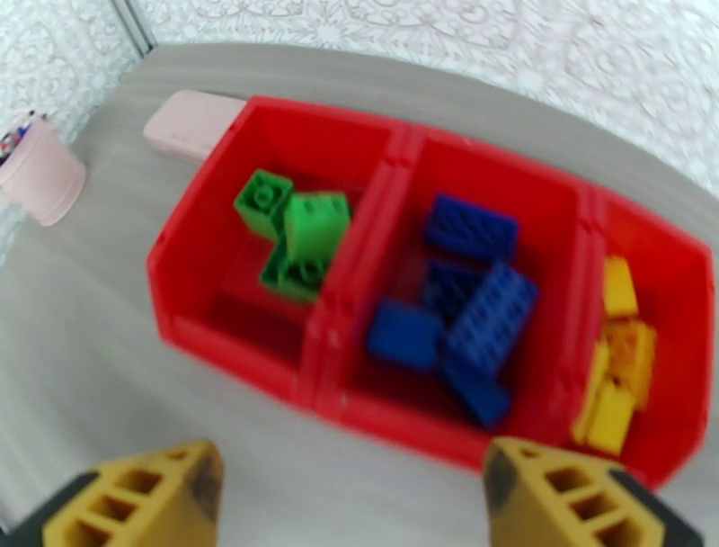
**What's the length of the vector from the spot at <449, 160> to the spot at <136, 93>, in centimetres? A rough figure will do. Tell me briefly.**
About 44cm.

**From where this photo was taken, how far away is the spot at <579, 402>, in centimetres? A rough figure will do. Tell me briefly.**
Close to 15cm.

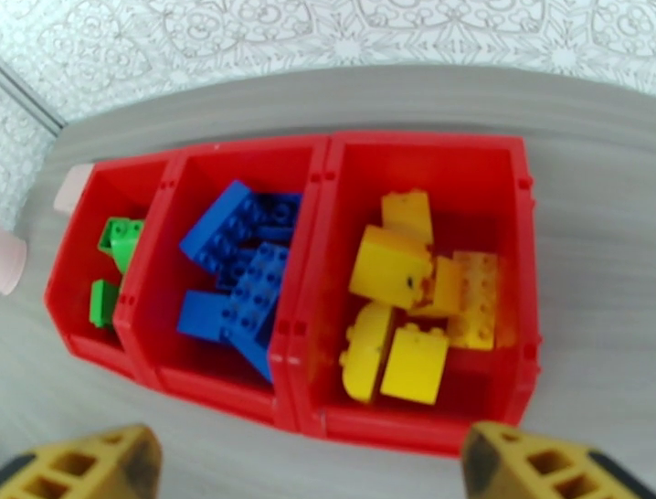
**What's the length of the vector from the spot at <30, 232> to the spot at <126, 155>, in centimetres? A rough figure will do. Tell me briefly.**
About 22cm.

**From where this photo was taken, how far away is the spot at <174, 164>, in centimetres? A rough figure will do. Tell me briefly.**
Close to 27cm.

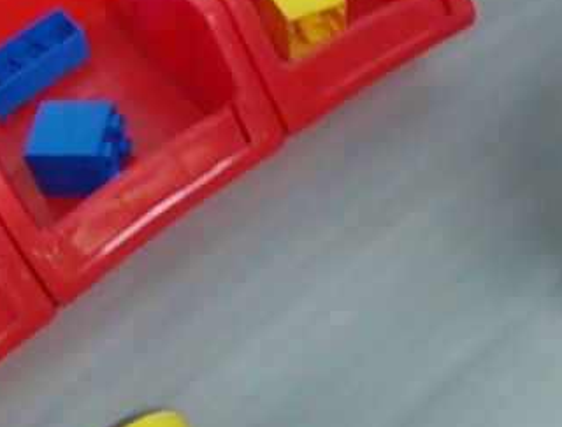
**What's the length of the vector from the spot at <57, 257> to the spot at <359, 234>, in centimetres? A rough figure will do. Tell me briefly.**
About 13cm.

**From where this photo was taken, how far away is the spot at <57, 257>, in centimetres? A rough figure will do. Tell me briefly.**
Close to 28cm.

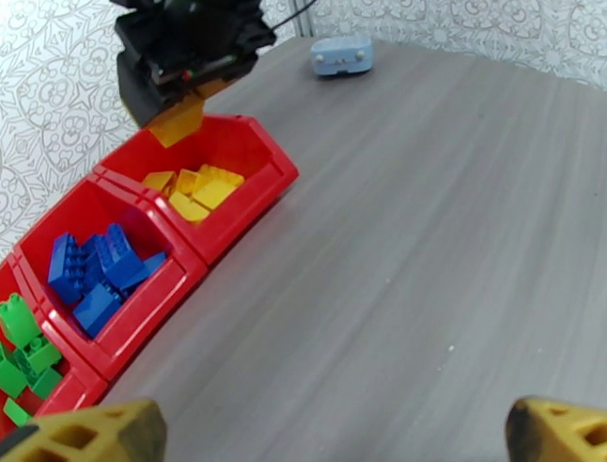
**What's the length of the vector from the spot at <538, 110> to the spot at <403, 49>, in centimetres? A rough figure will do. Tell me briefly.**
About 27cm.

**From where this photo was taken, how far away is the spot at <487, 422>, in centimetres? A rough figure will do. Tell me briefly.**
Close to 20cm.

